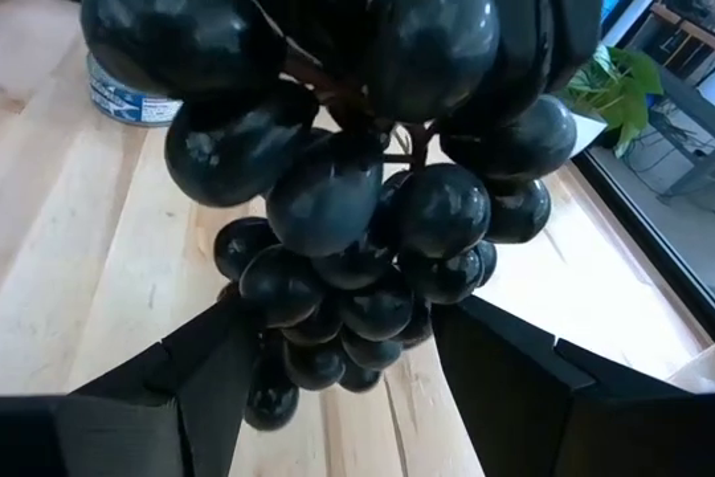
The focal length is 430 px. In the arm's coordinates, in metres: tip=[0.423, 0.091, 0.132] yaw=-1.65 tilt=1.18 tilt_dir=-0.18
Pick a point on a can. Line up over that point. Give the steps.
Can: at (137, 107)
Going straight down, the gripper lands at: (354, 307)
Offset right in the picture ≈ -0.129 m
Offset up in the picture ≈ 0.250 m
Picture right, in the arm's axes = (cos(yaw), sin(yaw)) = (cos(-1.65), sin(-1.65)) = (-0.079, -0.997)
Picture up, in the arm's axes = (-sin(yaw), cos(yaw)) = (0.997, -0.079)
Move = offset right * picture right + offset up * picture up = -0.129 * (-0.079, -0.997) + 0.250 * (0.997, -0.079) = (0.259, 0.109) m
Goal = tip + move = (0.423, 0.091) + (0.259, 0.109) = (0.682, 0.200) m
Length of the move = sqrt(0.259^2 + 0.109^2) = 0.281 m
Lined up before the move (within 0.02 m)? 0.281 >= 0.02, so no
